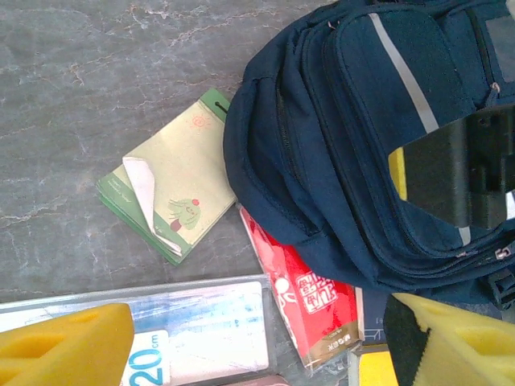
- Could you work out the 3D offset from the gripper's fingertips to the red packet? Three numbers please, in cm, along the camera axes: x right, y down, z forward.
= [5.9, 7.2, 20.5]
- Taking the point where the gripper's fingers meet when closed as the origin, give the x, y, z location of the green-edged notepad in cm along the camera axes, x right, y down, z forward.
= [-7.2, -3.8, 17.3]
